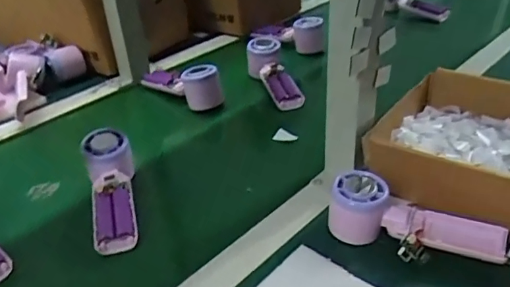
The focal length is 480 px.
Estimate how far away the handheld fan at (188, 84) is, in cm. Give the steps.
Endpoints: (142, 84), (219, 71)
Physical span ≈ 12.3 cm
Apparent span = √((219 − 142)² + (84 − 71)²) = 78 px
Depth = focal length × physical span ÷ apparent span = 480 × 12.3 ÷ 78 = 75.7 cm
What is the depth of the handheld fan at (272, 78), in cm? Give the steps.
Endpoints: (255, 37), (288, 110)
Physical span ≈ 13.0 cm
Apparent span = √((288 − 255)² + (110 − 37)²) = 80 px
Depth = focal length × physical span ÷ apparent span = 480 × 13.0 ÷ 80 = 78.0 cm
